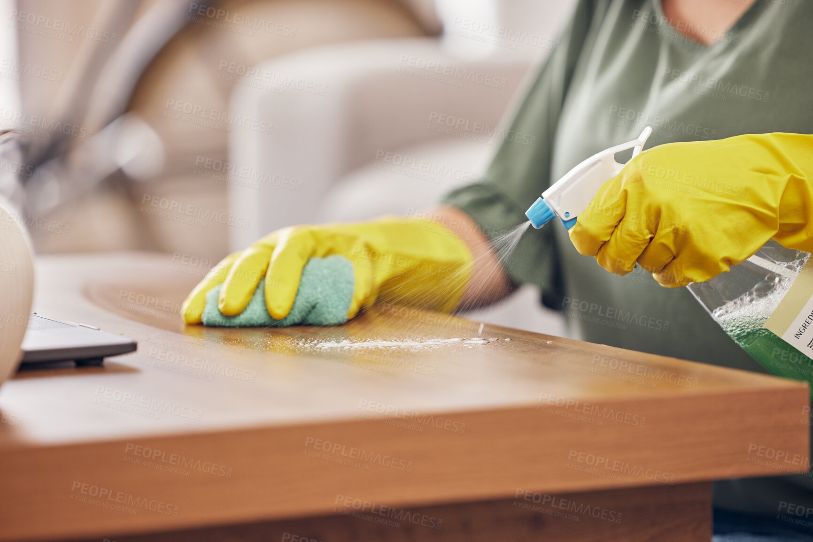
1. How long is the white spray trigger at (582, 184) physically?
106 mm.
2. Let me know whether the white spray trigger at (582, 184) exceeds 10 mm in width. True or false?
True
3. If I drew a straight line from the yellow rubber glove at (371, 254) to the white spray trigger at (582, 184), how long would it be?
Somewhere around 249 mm.
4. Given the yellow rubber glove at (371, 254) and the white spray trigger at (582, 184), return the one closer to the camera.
the white spray trigger
